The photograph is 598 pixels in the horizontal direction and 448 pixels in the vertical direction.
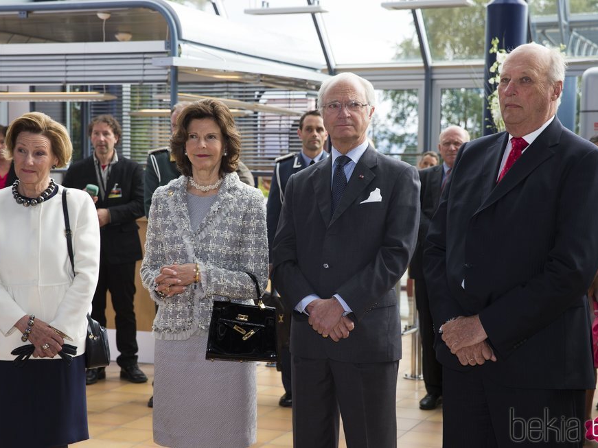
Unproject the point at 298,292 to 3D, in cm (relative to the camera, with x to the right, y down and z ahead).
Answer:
(0, 25, 298)

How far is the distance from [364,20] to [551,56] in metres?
9.65

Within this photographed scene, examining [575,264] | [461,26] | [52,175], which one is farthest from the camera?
[461,26]

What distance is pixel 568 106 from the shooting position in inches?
402

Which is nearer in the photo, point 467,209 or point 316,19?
point 467,209

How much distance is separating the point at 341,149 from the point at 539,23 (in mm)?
8749

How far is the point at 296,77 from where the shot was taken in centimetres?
721

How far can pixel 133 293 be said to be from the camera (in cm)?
591

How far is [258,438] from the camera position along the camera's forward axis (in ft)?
14.8

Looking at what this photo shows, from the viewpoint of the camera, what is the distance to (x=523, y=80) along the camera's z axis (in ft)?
8.42

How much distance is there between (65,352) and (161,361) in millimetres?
365

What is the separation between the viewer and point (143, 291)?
645 cm

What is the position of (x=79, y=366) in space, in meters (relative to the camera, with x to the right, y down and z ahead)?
(-0.87, 0.56, 3.23)

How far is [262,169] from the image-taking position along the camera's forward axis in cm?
942

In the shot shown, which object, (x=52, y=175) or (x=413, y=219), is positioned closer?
(x=413, y=219)

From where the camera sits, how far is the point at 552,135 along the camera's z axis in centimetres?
255

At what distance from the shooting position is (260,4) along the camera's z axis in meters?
12.2

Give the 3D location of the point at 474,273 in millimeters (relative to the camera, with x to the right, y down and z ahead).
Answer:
(550, 155, 2551)

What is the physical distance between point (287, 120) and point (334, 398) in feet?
21.7

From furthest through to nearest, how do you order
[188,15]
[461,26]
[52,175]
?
1. [461,26]
2. [52,175]
3. [188,15]

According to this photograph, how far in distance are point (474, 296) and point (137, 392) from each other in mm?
3551

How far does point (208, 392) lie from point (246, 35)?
222 inches

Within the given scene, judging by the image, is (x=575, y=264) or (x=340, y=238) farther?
(x=340, y=238)
